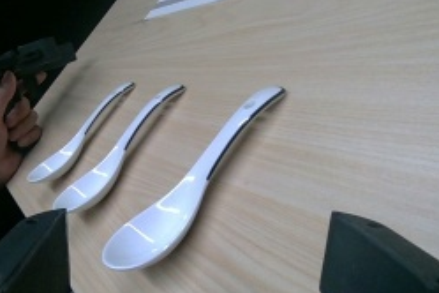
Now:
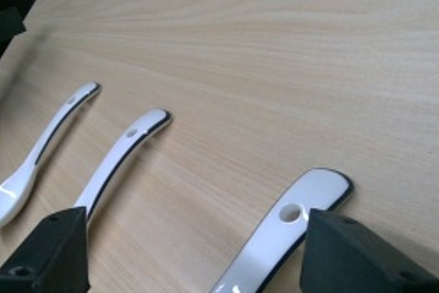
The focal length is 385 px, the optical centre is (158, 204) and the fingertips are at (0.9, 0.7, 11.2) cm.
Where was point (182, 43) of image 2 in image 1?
[193, 48]
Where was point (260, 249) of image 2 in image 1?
[229, 126]
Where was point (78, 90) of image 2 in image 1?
[117, 89]
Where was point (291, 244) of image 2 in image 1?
[245, 120]
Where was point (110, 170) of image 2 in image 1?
[139, 121]
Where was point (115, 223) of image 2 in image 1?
[145, 153]
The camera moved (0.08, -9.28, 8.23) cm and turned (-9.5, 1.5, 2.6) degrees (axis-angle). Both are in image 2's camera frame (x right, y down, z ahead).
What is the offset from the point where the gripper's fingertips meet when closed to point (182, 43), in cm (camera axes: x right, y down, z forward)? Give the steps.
In image 1: (193, 48)
Lens distortion: small
Corrected for the turn = (193, 48) rotated by (9.5, -1.5, -2.6) degrees = (176, -33)
Disparity in y = -33 - 43 = -76 px
Pixels from centre = -33 - 204 = -237 px
Depth = (focal length · move down - pixels from centre · move ahead) / disparity = (385 · (-9.28) - (-237) · 8.23) / (-76) = (-3572.8 - (-1950.51)) / (-76) = -1622.29 / (-76) = 21.3 cm
Right of the camera = (x - centre x) · depth / focal length = (182 - 158) · 21.3 / 385 = 1.3 cm
Down from the camera = (y - centre y) · depth / focal length = (43 - 204) · 21.3 / 385 = -8.9 cm
Offset = (right, down, depth) - fingertips = (1.3, -8.9, 21.3) - (0.9, 0.7, 11.2) = (0.4, -9.6, 10.1) cm
Between the fingers? no
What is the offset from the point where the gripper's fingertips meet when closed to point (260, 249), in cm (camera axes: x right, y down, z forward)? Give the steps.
In image 1: (229, 126)
Lens distortion: small
Corrected for the turn = (229, 126) rotated by (9.5, -1.5, -2.6) degrees = (217, 54)
Disparity in y = 54 - 249 = -195 px
Pixels from centre = 54 - 204 = -150 px
Depth = (focal length · move down - pixels from centre · move ahead) / disparity = (385 · (-9.28) - (-150) · 8.23) / (-195) = (-3572.8 - (-1234.5)) / (-195) = -2338.3 / (-195) = 12.0 cm
Right of the camera = (x - centre x) · depth / focal length = (260 - 158) · 12.0 / 385 = 3.2 cm
Down from the camera = (y - centre y) · depth / focal length = (249 - 204) · 12.0 / 385 = 1.4 cm
Offset = (right, down, depth) - fingertips = (3.2, 1.4, 12.0) - (0.9, 0.7, 11.2) = (2.3, 0.7, 0.8) cm
Between the fingers? maybe
